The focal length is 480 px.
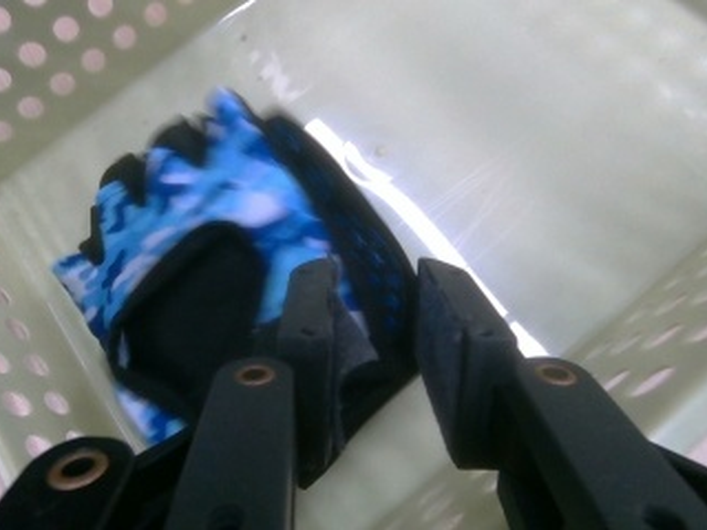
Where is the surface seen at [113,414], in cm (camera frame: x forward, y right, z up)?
(16.2, -8.3, -5.2)

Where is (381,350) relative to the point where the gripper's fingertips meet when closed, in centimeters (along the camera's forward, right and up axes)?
(2.2, 0.4, -1.7)

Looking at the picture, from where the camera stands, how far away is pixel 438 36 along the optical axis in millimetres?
192

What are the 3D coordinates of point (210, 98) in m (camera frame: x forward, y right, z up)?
(0.195, -0.059, 0.069)

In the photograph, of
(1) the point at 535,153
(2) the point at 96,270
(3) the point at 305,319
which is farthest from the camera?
(1) the point at 535,153

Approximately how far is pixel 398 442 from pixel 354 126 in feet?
0.376

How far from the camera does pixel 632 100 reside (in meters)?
0.175

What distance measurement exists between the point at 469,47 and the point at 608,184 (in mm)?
74

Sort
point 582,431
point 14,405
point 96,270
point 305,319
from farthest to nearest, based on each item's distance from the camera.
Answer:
point 96,270 → point 14,405 → point 305,319 → point 582,431

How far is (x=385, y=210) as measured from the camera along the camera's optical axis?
17.4 centimetres

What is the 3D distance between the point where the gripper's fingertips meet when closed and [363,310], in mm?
25

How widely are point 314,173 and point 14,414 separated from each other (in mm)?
112

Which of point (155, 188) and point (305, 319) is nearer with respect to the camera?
point (305, 319)

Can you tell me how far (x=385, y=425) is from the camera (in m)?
0.153

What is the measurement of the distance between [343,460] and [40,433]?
8.8cm

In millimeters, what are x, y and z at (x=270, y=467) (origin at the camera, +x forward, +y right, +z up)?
(54, -9, -23)

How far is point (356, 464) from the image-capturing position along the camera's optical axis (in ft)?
0.494

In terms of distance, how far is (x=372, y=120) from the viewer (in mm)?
184

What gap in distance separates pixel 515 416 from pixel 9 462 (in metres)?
0.121

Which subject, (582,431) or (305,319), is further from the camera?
(305,319)

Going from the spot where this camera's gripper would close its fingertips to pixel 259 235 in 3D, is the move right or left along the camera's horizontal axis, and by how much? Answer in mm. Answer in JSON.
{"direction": "left", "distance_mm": 32}

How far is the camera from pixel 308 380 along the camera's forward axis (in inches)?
3.01

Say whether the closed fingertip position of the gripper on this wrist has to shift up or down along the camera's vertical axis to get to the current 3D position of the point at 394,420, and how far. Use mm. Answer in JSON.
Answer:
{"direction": "down", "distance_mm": 43}

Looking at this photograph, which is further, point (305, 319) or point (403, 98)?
point (403, 98)

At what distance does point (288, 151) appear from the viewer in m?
0.159

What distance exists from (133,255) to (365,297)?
0.076m

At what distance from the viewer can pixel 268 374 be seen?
7.2cm
